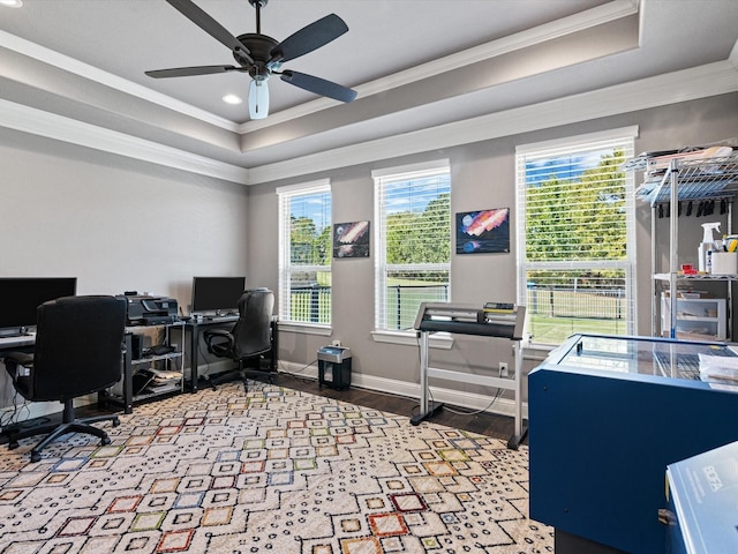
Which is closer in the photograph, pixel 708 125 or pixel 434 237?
pixel 708 125

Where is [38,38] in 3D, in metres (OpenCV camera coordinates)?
(-2.39, -1.73, 2.88)

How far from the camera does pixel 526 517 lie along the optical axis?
80.7 inches

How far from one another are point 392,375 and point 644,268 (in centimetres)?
245

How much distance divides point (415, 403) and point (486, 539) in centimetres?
200

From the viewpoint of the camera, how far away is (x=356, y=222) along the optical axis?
448cm

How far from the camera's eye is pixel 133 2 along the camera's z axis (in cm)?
251

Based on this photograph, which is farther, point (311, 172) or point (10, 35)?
point (311, 172)

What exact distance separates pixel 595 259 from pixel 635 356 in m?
1.97

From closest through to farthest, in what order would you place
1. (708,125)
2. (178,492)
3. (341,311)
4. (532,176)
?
(178,492) → (708,125) → (532,176) → (341,311)

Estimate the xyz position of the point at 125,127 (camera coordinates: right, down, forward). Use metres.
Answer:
(-2.35, -1.44, 3.83)

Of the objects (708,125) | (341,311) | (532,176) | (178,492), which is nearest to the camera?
(178,492)

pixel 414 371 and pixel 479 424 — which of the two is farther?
pixel 414 371

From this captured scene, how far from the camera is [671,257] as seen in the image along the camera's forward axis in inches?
88.3

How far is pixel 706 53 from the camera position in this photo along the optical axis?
2.56 m

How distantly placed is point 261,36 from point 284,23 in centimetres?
71

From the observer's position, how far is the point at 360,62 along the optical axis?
10.6ft

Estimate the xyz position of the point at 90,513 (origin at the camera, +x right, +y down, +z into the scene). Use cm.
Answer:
(-147, 125, 210)

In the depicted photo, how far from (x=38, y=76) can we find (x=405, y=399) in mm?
4096

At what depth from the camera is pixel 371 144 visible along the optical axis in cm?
428

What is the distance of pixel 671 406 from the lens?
1.04 meters

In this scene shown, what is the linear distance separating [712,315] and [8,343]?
487cm

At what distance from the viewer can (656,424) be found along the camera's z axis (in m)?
1.06
